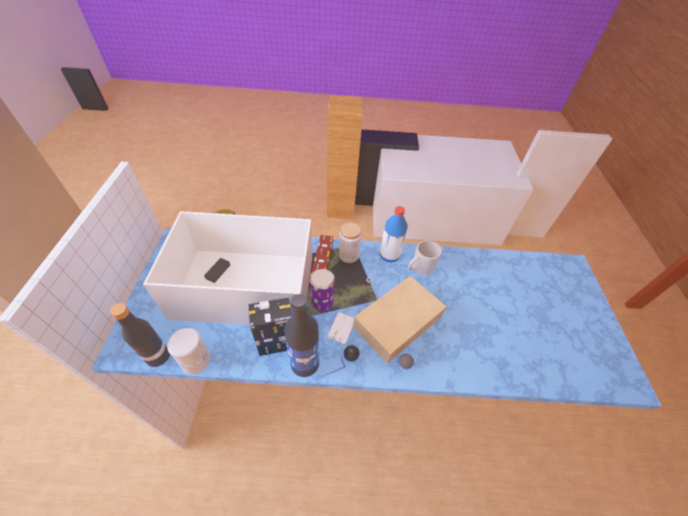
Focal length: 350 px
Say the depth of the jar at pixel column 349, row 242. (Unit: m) Close to 1.06 meters.
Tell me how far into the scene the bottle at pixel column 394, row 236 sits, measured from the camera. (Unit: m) The bottle at pixel column 394, row 236 sits about 1.05 meters away.
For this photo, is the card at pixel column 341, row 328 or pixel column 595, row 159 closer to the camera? That would be the card at pixel column 341, row 328.
